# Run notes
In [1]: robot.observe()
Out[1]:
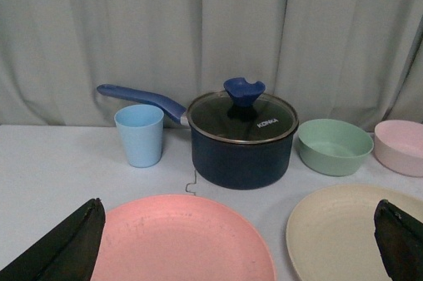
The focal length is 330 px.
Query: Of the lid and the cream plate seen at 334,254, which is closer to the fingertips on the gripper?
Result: the cream plate
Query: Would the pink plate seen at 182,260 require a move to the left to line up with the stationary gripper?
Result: no
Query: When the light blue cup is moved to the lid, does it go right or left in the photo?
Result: right
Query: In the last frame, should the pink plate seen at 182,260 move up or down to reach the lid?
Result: up
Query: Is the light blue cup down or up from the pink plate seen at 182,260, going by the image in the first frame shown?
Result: up
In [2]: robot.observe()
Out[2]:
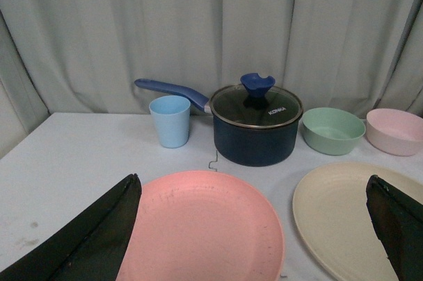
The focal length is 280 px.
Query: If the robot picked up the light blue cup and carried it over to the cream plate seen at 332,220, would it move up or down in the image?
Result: down
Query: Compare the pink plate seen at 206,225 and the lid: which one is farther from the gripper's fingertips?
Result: the lid
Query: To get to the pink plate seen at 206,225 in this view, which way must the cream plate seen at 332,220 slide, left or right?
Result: left
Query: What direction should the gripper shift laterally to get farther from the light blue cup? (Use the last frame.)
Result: right
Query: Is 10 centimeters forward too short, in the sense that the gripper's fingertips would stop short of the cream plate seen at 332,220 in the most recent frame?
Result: yes
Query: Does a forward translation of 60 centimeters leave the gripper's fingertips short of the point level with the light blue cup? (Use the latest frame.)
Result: no
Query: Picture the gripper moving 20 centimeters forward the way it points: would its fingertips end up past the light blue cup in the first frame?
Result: no
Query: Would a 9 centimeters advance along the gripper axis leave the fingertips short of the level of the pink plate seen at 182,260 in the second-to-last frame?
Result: yes
